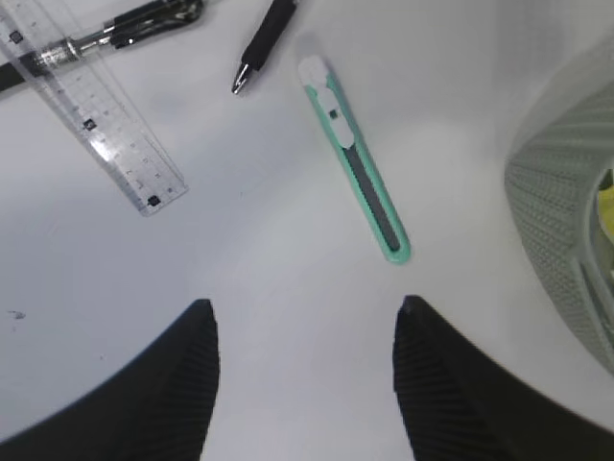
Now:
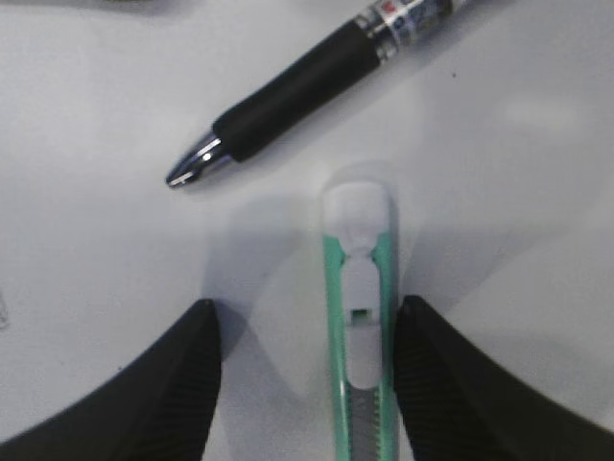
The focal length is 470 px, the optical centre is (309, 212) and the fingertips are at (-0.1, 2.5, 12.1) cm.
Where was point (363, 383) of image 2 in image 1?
[347, 144]
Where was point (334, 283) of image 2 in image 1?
[316, 105]
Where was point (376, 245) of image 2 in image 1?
[327, 81]
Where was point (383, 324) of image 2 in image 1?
[345, 114]
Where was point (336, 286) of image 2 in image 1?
[318, 106]
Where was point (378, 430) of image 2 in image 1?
[366, 171]
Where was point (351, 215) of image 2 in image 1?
[311, 71]
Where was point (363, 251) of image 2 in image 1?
[322, 85]
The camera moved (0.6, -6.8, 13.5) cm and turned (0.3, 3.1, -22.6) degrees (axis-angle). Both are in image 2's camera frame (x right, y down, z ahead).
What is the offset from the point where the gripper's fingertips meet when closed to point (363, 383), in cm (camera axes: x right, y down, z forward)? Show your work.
Same point in image 1: (347, 144)
Lens distortion: small
Without the rotation = (347, 144) rotated by (-0.3, -3.1, 22.6) degrees = (345, 162)
Disparity in y = 162 − 383 = -221 px
Pixels from centre = 162 − 212 = -50 px
Depth = (focal length × move down − pixels from centre × move ahead) / disparity = (470 × (-6.8) − (-50) × 13.5) / (-221) = (-3196 − (-675)) / (-221) = -2521 / (-221) = 11.4 cm
Right of the camera = (x − centre x) × depth / focal length = (363 − 309) × 11.4 / 470 = 1.3 cm
Down from the camera = (y − centre y) × depth / focal length = (383 − 212) × 11.4 / 470 = 4.1 cm
From the fingertips = (right, down, depth) − fingertips = (1.3, 4.1, 11.4) − (-0.1, 2.5, 12.1) = (1.4, 1.6, -0.7) cm
Between the fingers? maybe
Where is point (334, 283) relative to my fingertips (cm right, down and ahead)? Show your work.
Same point in image 1: (316, 105)
Lens distortion: small
Without the rotation = (316, 105) rotated by (-0.3, -3.1, 22.6) degrees = (331, 114)
Disparity in y = 114 − 283 = -169 px
Pixels from centre = 114 − 212 = -98 px
Depth = (focal length × move down − pixels from centre × move ahead) / disparity = (470 × (-6.8) − (-98) × 13.5) / (-169) = (-3196 − (-1323)) / (-169) = -1873 / (-169) = 11.1 cm
Right of the camera = (x − centre x) × depth / focal length = (334 − 309) × 11.1 / 470 = 0.6 cm
Down from the camera = (y − centre y) × depth / focal length = (283 − 212) × 11.1 / 470 = 1.7 cm
From the fingertips = (right, down, depth) − fingertips = (0.6, 1.7, 11.1) − (-0.1, 2.5, 12.1) = (0.7, -0.8, -1.0) cm
Between the fingers? maybe
